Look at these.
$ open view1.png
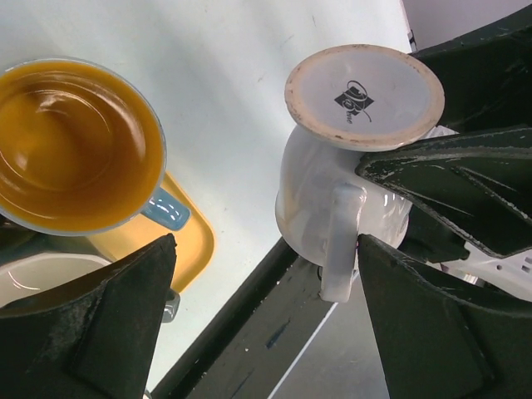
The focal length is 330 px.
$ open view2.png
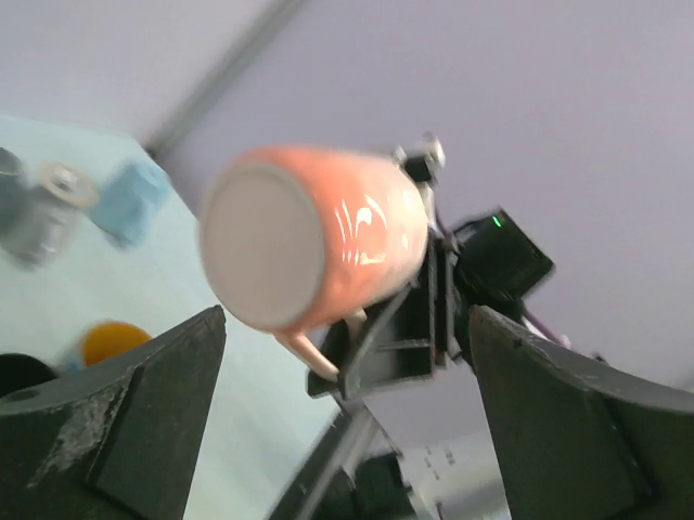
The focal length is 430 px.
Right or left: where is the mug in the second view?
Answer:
left
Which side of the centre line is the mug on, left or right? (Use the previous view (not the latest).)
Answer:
left
